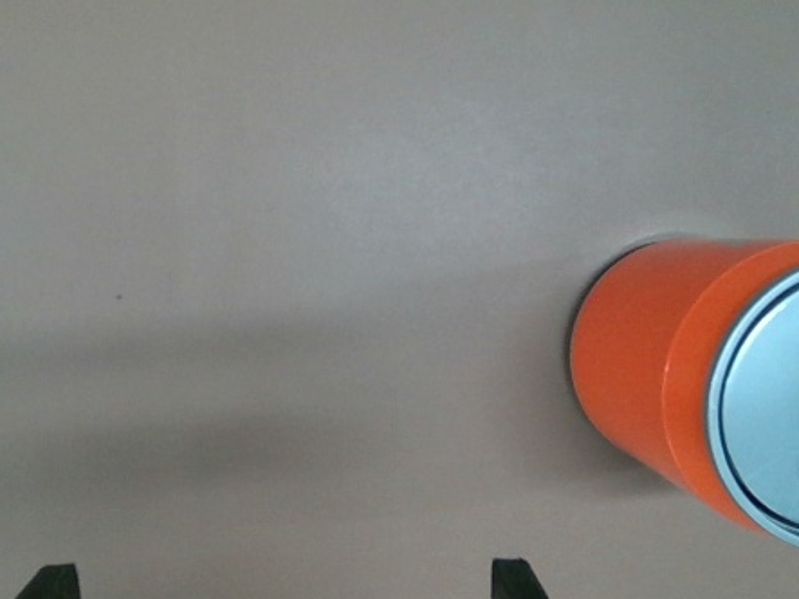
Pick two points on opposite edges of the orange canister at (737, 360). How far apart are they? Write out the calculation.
True size ≈ 16.5 cm
Edges: (737, 242), (737, 520)
Size in pixels = 520 − 242 = 278 px
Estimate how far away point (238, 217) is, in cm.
56.3
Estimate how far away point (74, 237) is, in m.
0.56
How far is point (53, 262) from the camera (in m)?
0.57
